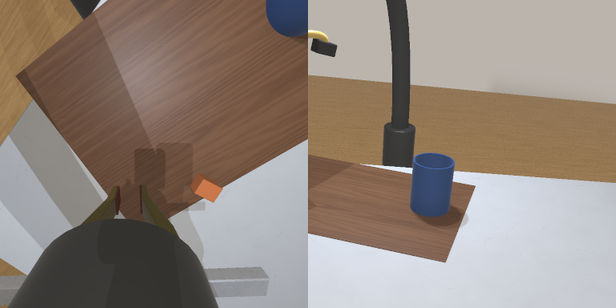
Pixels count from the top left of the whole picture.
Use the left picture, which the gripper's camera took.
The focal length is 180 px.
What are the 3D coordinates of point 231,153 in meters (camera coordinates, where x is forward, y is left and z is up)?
(0.281, -0.114, 0.001)

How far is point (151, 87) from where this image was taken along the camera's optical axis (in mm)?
252

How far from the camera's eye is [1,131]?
1032 mm

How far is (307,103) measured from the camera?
270mm

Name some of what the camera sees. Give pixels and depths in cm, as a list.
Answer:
- block [206, 187]: 26.1 cm

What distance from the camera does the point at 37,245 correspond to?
0.998 ft

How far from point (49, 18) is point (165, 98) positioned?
1063 mm

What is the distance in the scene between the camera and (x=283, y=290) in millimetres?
350

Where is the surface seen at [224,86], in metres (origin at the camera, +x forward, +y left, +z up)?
(0.258, -0.094, 0.092)

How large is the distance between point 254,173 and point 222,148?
66 millimetres

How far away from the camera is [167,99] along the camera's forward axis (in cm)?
25.7

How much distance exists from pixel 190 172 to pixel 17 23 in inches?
47.82

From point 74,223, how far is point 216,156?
252mm

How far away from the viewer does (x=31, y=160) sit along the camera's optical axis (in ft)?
0.880

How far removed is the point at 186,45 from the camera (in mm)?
242
